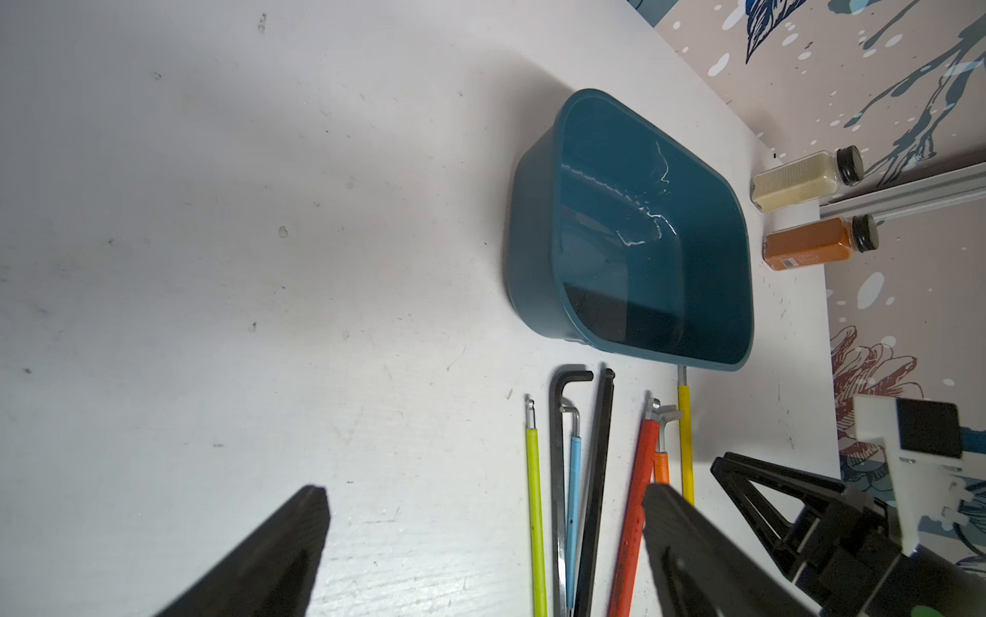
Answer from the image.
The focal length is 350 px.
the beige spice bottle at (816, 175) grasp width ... 52 millimetres
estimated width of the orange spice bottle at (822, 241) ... 52 millimetres
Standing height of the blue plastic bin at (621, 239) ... 64 millimetres
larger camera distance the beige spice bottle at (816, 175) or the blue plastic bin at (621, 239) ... the beige spice bottle
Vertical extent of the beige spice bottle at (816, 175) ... 105 millimetres
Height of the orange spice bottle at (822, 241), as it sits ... 106 millimetres
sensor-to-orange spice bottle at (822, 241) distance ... 447 millimetres
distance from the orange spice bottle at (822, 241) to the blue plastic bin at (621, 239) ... 330 millimetres
